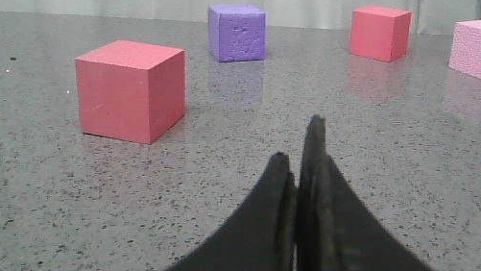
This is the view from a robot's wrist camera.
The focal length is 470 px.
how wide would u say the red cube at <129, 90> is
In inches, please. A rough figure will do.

3 in or so.

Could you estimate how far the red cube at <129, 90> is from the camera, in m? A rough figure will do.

I'd say 0.35 m.

